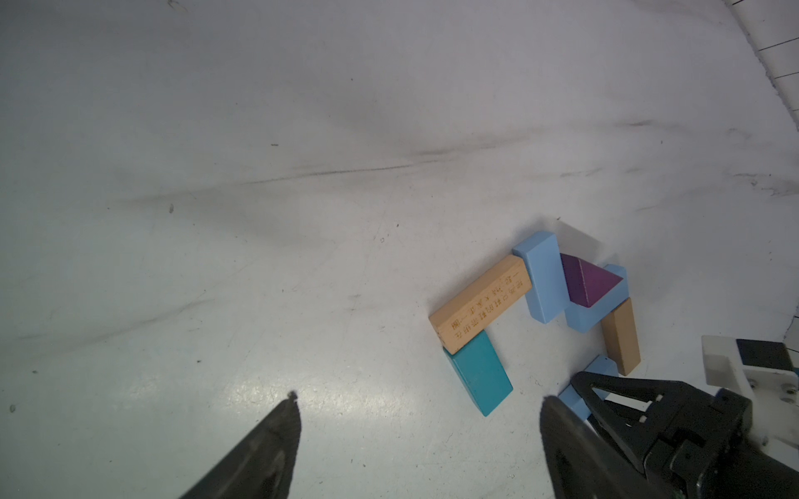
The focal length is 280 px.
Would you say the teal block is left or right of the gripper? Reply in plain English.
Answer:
Relative to the end effector, the teal block falls on the right.
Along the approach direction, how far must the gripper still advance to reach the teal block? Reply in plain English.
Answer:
The axial distance from the jaws to the teal block is 7.6 centimetres.
